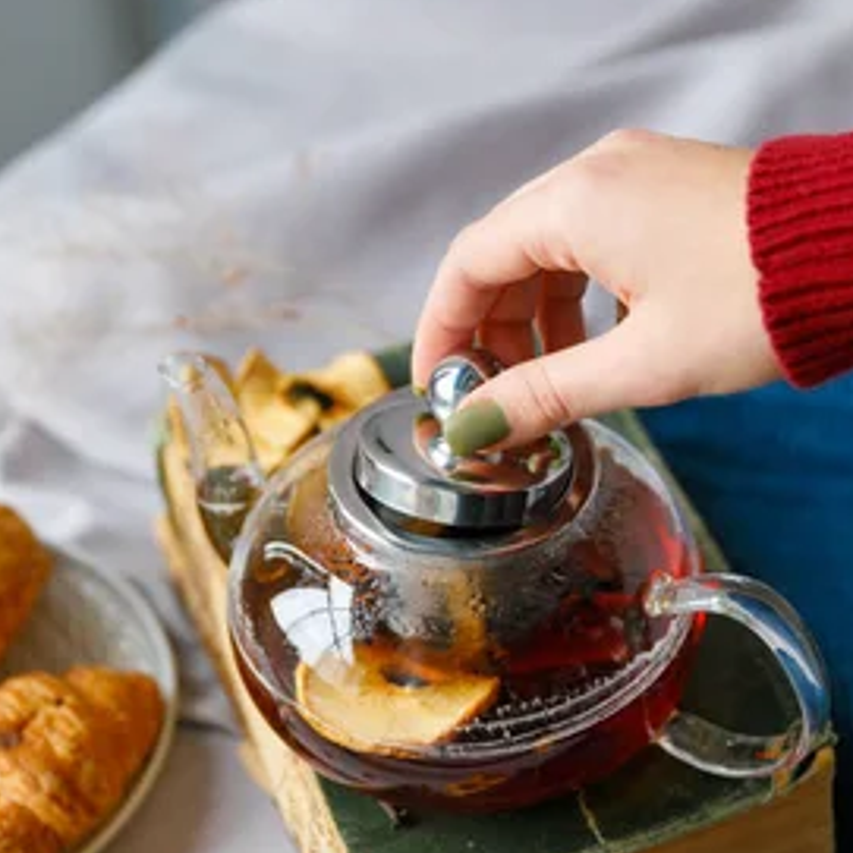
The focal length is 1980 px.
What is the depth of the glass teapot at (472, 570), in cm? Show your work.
Endpoints: (229, 637), (810, 637)
Actual size ≈ 21.2 cm
Apparent size = 810 − 229 = 581 px
Distance = focal length × actual size / apparent size = 1980 × 21.2 / 581 = 72.2 cm
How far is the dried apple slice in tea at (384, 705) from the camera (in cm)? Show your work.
Endpoints: (295, 670), (495, 698)
Actual size ≈ 7.3 cm
Apparent size = √((495 − 295)² + (698 − 670)²) = 202 px
Distance = focal length × actual size / apparent size = 1980 × 7.3 / 202 = 71.6 cm
